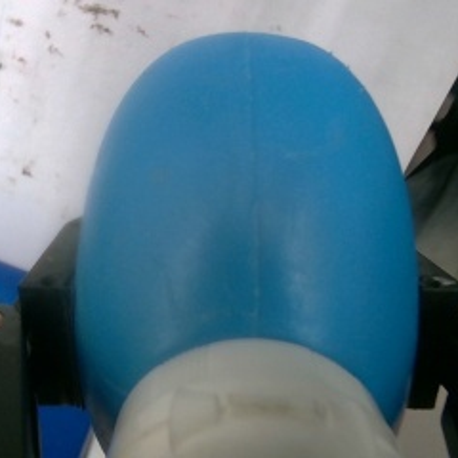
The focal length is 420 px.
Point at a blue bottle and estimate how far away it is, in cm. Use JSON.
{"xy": [245, 281], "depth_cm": 6.4}
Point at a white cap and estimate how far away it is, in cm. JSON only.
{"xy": [249, 397], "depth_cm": 5.2}
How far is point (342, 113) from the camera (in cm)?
7.5
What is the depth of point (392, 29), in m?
0.261
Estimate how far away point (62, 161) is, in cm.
30.7
